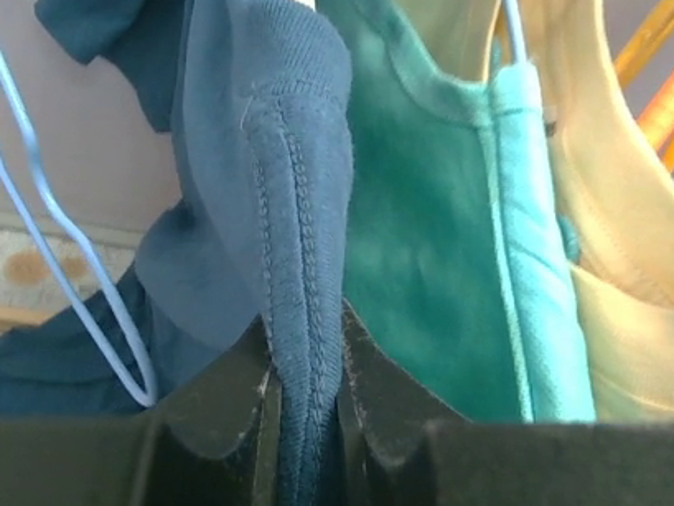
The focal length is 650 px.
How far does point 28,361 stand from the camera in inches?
22.04

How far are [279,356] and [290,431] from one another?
0.045 feet

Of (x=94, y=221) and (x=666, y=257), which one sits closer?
(x=666, y=257)

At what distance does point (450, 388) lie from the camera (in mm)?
208

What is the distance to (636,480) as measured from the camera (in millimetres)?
33

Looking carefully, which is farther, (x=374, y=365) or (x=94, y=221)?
(x=94, y=221)

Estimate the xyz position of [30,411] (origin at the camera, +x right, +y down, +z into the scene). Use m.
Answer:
(-0.262, 0.135, 0.545)

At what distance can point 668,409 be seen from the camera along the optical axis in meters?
0.157

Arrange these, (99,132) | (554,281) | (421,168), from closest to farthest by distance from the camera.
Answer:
(554,281)
(421,168)
(99,132)

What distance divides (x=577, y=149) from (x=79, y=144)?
49.7 centimetres

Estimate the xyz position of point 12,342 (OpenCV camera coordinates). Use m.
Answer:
(-0.288, 0.079, 0.564)

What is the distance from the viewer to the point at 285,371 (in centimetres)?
9.6

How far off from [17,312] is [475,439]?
2.037 feet

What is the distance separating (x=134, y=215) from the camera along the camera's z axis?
66.8 centimetres

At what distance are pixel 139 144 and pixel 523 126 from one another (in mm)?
461

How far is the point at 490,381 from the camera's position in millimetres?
192

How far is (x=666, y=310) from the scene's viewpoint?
161 mm

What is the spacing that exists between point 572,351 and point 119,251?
56.4 centimetres

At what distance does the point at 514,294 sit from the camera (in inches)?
7.33

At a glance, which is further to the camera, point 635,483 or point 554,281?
point 554,281

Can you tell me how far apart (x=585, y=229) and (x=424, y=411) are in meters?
0.129

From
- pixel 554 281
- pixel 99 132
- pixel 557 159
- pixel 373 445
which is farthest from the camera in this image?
pixel 99 132

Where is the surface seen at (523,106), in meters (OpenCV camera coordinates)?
(0.056, -0.044, 0.194)
